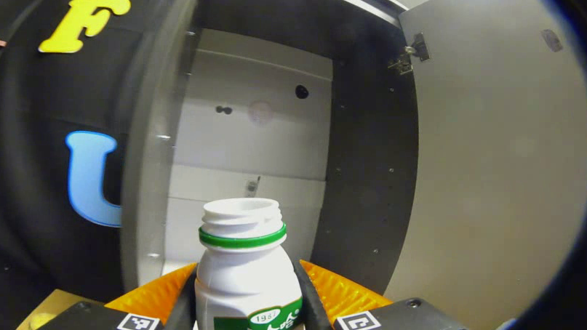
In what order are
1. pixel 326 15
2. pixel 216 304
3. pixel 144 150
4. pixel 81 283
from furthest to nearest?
1. pixel 81 283
2. pixel 326 15
3. pixel 144 150
4. pixel 216 304

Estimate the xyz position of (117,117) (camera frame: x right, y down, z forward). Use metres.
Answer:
(-0.498, -0.155, 0.515)

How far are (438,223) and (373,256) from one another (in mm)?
152

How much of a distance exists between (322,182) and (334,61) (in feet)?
1.263

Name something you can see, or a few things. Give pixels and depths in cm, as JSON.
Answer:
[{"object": "bottle", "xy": [248, 304], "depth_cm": 8.3}]

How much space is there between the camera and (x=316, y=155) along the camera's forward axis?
1.909ft

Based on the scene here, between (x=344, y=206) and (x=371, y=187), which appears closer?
(x=371, y=187)

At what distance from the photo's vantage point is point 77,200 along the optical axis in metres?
0.440

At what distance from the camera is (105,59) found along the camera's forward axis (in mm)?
480

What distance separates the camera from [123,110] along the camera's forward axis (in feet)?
1.719

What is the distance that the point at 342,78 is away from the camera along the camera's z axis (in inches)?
22.09

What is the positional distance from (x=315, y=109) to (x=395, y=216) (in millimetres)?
362

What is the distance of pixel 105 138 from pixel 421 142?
29.45 inches

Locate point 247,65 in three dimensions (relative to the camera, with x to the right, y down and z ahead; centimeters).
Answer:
(-10.3, -27.5, 51.1)

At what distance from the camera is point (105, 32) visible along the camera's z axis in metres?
0.464

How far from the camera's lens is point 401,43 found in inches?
14.02

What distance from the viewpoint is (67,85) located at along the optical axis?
41.2 cm

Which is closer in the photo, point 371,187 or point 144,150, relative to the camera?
point 144,150
